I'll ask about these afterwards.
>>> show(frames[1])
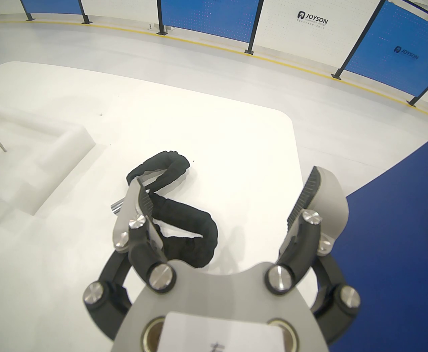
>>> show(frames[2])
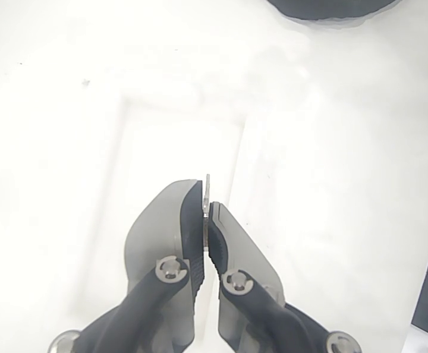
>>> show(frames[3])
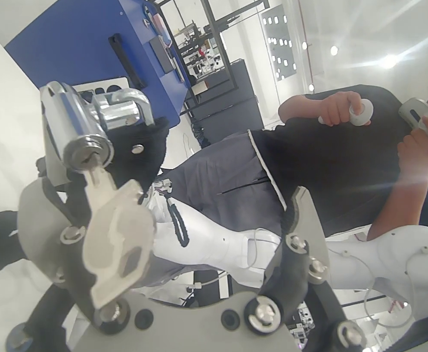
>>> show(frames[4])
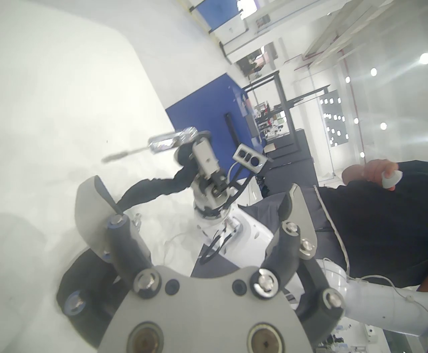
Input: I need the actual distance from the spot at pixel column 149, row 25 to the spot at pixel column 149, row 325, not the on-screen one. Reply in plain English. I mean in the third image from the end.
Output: Straight line: 34 cm.
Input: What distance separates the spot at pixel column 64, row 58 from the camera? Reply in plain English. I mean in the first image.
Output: Its depth is about 177 cm.
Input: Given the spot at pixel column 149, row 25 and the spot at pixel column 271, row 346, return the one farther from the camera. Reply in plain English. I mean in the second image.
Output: The spot at pixel column 149, row 25 is farther.
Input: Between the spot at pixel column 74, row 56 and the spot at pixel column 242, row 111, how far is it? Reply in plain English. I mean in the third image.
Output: Approximately 426 cm.
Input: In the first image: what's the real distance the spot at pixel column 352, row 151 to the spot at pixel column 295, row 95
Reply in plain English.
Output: I'd say 92 cm.
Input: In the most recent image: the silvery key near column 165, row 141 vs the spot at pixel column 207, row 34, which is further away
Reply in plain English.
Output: The spot at pixel column 207, row 34 is further away.
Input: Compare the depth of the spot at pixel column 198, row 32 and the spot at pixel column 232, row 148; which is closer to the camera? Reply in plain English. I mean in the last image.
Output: The spot at pixel column 232, row 148, by the look of it.
